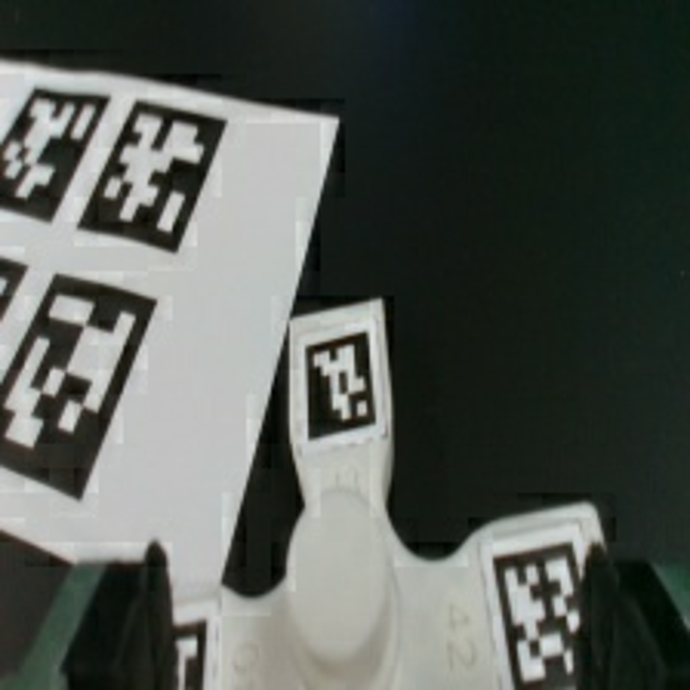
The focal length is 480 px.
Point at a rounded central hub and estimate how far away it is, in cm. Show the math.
Position in the image: (340, 602)
Endpoints: (291, 589), (392, 589)
Apparent size = 392 - 291 = 101 px
Actual size ≈ 2.0 cm
Distance from the camera = focal length * actual size / apparent size = 480 * 2.0 / 101 = 9.5 cm
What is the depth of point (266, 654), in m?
0.120
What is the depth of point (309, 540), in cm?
9.9
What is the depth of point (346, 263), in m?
0.182
